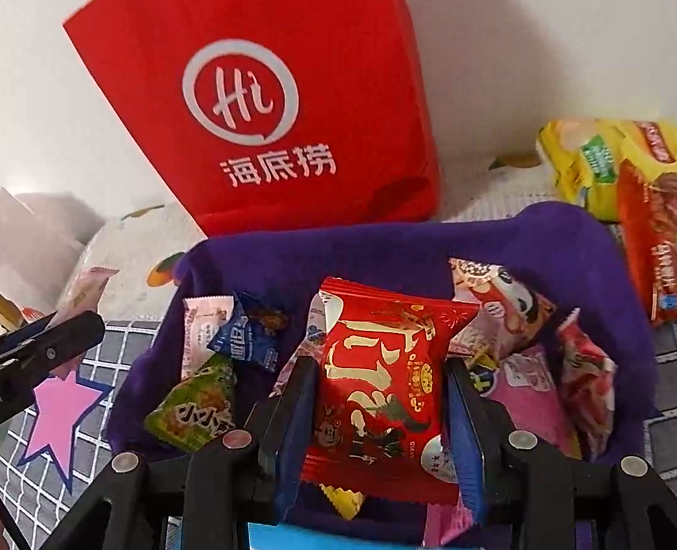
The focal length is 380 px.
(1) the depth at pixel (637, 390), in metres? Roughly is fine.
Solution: About 0.15 m.
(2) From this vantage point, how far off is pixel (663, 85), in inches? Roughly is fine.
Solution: About 10 in.
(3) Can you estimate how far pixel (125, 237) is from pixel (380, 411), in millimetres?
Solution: I'd say 481 mm.
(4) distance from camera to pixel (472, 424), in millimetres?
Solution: Approximately 76 mm.
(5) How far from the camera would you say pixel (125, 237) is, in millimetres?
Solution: Approximately 461 mm.
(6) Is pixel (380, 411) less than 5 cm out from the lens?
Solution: no
